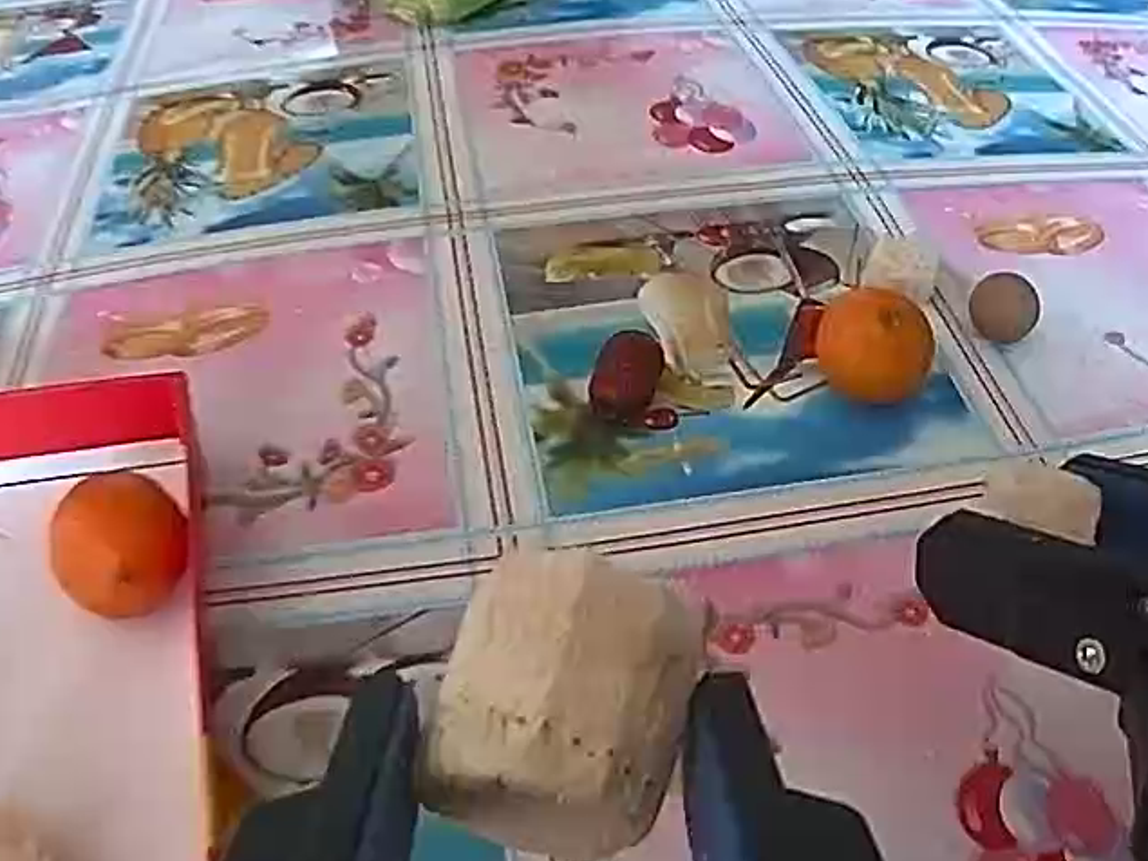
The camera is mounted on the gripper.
The span of the beige chunk at x=559, y=706 from edge to edge is 2.5 cm.
The photo places the large orange at x=872, y=339 at a depth of 29.2 cm.
